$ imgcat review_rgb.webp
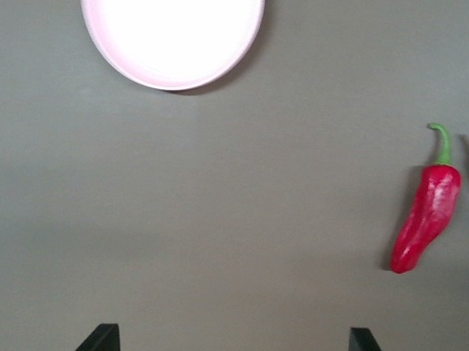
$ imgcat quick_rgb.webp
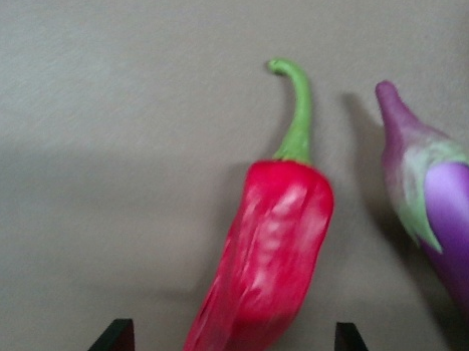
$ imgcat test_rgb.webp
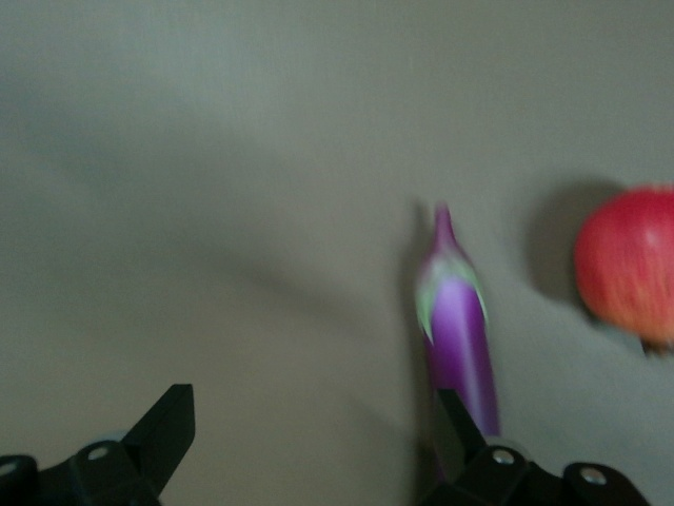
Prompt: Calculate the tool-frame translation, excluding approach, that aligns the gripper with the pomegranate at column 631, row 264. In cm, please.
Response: 14.6 centimeters right and 5.7 centimeters up

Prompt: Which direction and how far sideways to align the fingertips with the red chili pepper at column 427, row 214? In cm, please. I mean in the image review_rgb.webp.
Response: 19.5 centimeters right

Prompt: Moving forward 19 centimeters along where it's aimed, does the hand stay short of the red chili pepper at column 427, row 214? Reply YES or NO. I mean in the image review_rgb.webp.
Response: YES

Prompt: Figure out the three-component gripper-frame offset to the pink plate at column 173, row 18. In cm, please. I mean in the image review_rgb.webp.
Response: 8.7 centimeters left, 24.4 centimeters up and 29.2 centimeters forward

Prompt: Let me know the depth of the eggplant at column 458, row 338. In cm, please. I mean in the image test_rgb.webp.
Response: 21.9 centimeters

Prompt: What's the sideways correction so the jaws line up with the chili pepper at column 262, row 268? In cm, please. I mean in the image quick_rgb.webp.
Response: 1.2 centimeters right

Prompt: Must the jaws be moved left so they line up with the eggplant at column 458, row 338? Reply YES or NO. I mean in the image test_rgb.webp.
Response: NO

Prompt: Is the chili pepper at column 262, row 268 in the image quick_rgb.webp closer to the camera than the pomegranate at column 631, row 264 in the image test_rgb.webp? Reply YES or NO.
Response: YES

